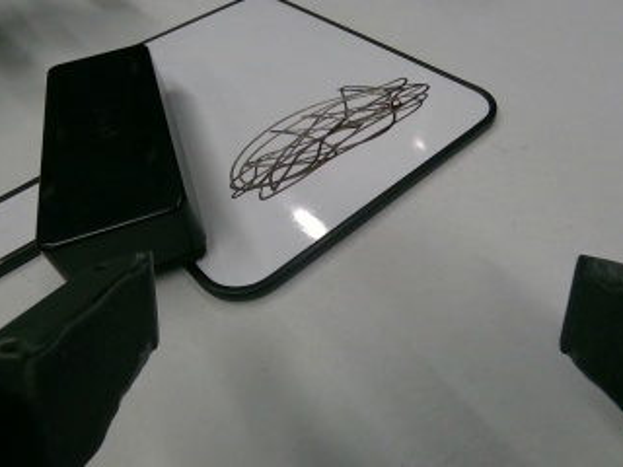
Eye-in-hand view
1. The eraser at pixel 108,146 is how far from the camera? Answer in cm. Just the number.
16.3
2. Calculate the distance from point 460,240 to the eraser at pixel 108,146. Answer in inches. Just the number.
5.5
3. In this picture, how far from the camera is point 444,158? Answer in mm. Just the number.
184
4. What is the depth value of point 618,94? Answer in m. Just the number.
0.203
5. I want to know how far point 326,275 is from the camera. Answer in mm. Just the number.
156
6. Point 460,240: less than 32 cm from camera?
Yep
